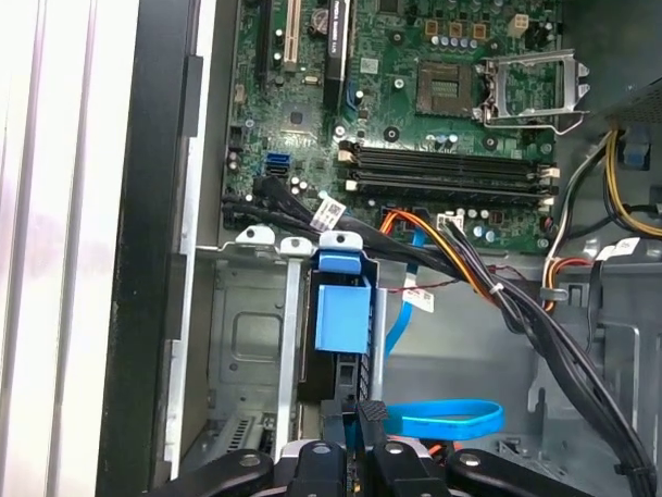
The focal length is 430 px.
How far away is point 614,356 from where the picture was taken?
0.25 metres

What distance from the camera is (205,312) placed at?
29.5 centimetres

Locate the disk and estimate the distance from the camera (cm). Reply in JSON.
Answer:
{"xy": [338, 320], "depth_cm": 17.2}

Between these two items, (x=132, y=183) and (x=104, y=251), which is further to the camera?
(x=104, y=251)

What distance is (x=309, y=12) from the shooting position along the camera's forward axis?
32.2cm

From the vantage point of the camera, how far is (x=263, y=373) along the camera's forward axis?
319 mm

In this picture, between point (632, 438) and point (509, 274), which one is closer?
point (632, 438)

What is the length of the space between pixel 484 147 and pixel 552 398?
0.18 metres

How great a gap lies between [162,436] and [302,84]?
25.6cm

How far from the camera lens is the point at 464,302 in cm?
33.7

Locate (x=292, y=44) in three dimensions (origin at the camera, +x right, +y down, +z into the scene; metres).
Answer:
(-0.027, -0.146, 0.309)

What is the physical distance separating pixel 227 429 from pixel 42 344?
159mm

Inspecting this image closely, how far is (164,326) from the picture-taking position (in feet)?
0.51

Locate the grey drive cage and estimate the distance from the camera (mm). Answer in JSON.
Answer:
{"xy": [242, 347], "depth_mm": 320}

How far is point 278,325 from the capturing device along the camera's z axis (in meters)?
0.32

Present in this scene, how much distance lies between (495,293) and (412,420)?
12.7cm

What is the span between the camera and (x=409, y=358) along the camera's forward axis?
331mm

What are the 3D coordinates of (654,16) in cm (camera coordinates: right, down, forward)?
(18.5, -13.2, 25.0)

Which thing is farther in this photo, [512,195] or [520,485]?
[512,195]
